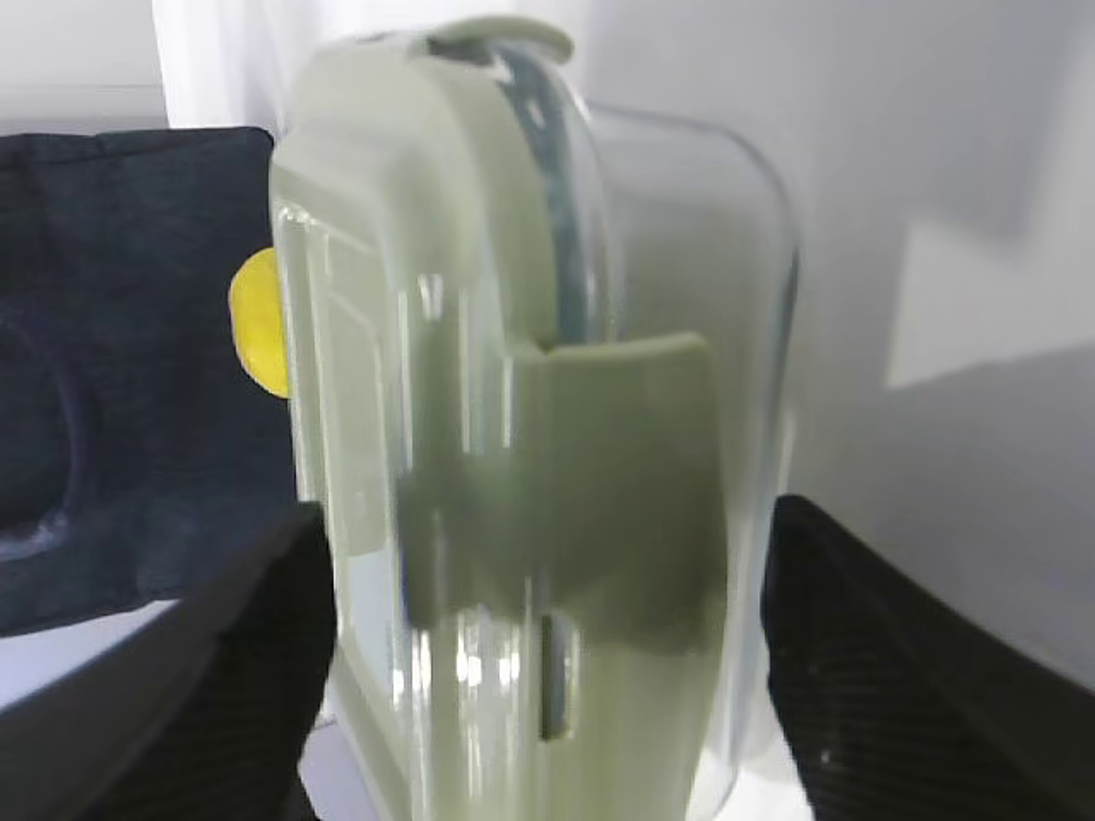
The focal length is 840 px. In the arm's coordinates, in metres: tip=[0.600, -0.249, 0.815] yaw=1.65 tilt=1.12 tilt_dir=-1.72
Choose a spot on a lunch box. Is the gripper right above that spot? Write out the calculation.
Lunch box: at (548, 481)
Going straight down, the gripper lands at: (543, 556)
Offset right in the image ≈ 0.024 m
Offset up in the image ≈ 0.020 m
Image right, in the arm's axes = (cos(yaw), sin(yaw)) = (cos(1.65), sin(1.65)) = (-0.079, 0.997)
Image up, in the arm's axes = (-sin(yaw), cos(yaw)) = (-0.997, -0.079)
Move = offset right · image right + offset up · image up = 0.024 · (-0.079, 0.997) + 0.020 · (-0.997, -0.079) = (-0.022, 0.022) m
New position = tip + move = (0.600, -0.249) + (-0.022, 0.022) = (0.578, -0.227) m
Length of the move = √((-0.022)² + 0.022²) = 0.031 m
Lined up (within 0.02 m)? 0.031 ≥ 0.02, so no
